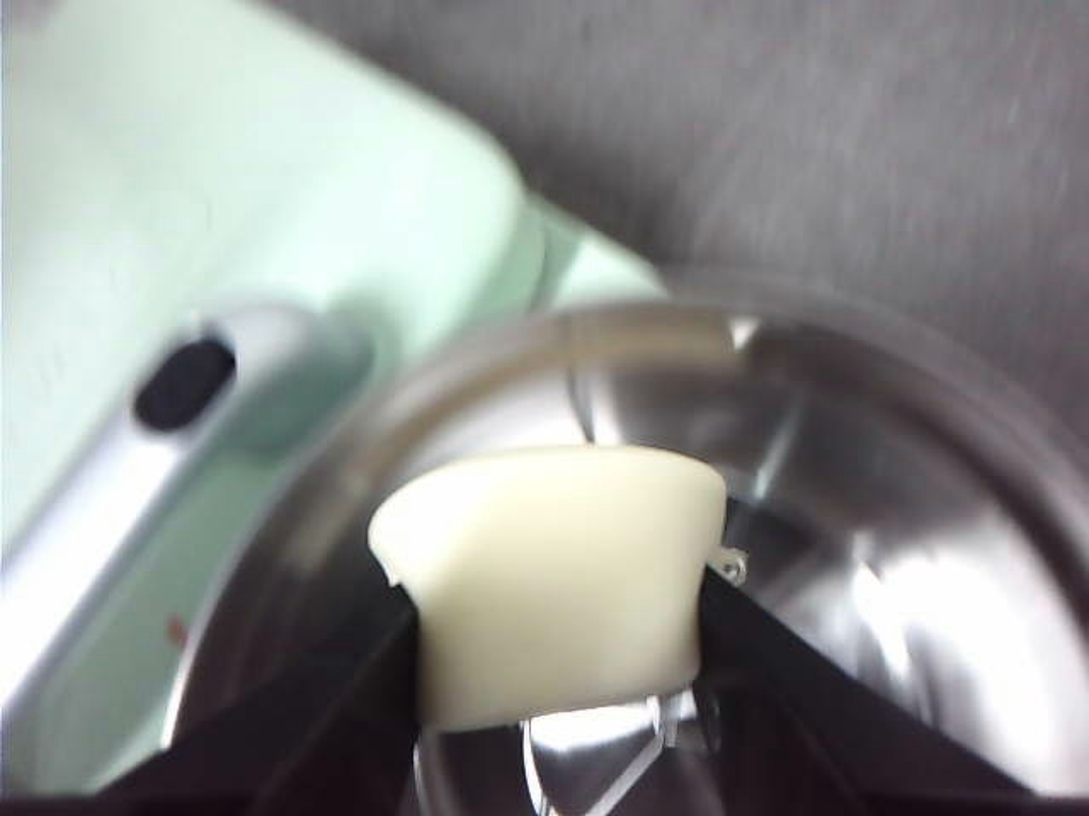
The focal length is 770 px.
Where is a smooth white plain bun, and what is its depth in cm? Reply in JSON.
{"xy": [545, 580], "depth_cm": 10.2}
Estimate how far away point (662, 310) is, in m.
0.123
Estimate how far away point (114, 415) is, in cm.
15.1
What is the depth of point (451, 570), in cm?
10.2
